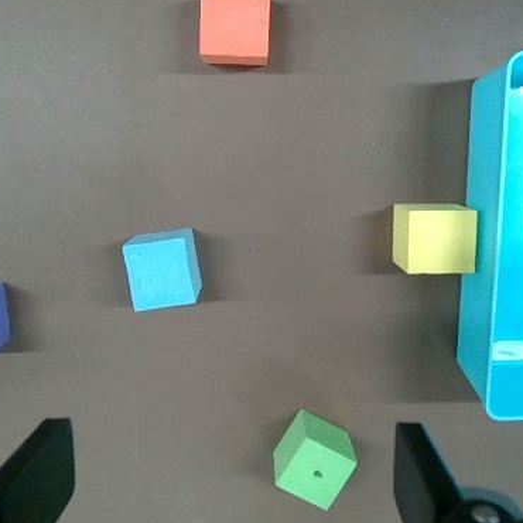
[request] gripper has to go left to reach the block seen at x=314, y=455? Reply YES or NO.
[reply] NO
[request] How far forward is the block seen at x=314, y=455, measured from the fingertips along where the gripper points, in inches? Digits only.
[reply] 13.6
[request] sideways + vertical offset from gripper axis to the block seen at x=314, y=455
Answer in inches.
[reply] 2.1 right and 7.7 down
